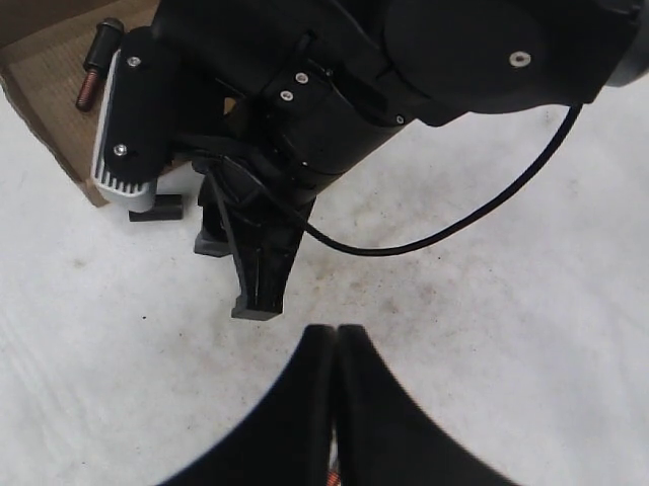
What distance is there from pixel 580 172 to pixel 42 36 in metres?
0.45

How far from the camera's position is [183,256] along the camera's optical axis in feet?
1.12

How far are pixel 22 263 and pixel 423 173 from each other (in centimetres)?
29.5

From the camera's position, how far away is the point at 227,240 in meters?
0.28

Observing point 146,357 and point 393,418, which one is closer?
point 393,418

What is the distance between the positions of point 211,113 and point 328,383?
168 millimetres

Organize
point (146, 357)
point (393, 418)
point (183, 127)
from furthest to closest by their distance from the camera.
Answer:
1. point (146, 357)
2. point (183, 127)
3. point (393, 418)

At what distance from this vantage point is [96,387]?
0.996ft

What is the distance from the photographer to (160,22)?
19.2 cm

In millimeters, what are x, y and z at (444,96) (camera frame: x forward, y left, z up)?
(172, -41, 43)

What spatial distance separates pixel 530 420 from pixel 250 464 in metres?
0.36

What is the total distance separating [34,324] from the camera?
0.31m

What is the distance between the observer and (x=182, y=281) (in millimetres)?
337

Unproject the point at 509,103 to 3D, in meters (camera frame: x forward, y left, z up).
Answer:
(0.167, -0.061, 0.039)

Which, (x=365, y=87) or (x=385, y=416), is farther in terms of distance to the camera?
(x=365, y=87)

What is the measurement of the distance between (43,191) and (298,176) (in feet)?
0.66

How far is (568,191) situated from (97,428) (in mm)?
404

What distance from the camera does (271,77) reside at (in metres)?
0.20

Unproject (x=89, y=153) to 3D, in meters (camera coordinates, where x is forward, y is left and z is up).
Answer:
(0.349, 0.163, 0.047)

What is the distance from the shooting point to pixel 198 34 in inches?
7.40

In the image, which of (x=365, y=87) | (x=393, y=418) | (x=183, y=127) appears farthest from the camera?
(x=183, y=127)

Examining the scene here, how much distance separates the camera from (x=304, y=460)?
2.57 inches

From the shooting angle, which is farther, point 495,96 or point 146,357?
point 146,357
